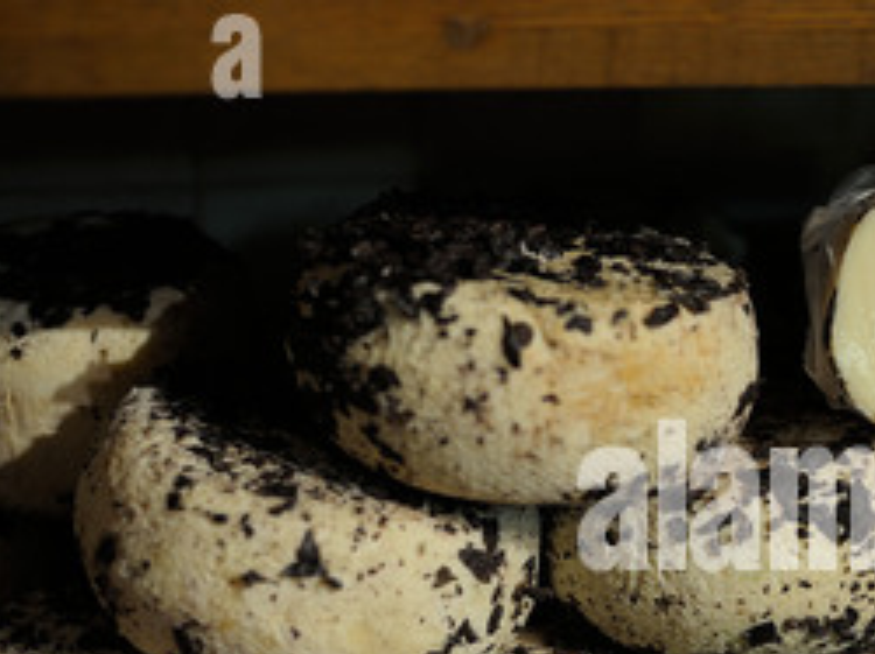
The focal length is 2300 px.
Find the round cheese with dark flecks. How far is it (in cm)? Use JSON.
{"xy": [292, 561], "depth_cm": 72.8}
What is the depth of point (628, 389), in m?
0.72
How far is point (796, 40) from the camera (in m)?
0.70
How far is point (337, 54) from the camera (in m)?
0.68
